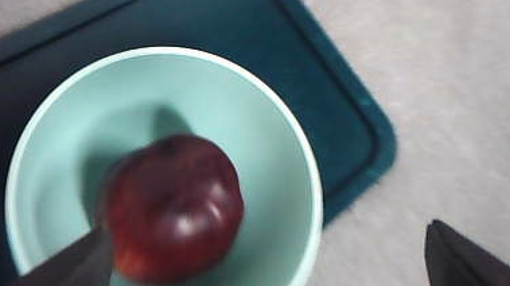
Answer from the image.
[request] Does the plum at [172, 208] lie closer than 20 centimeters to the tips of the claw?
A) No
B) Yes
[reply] B
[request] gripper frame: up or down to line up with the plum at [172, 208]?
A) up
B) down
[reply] B
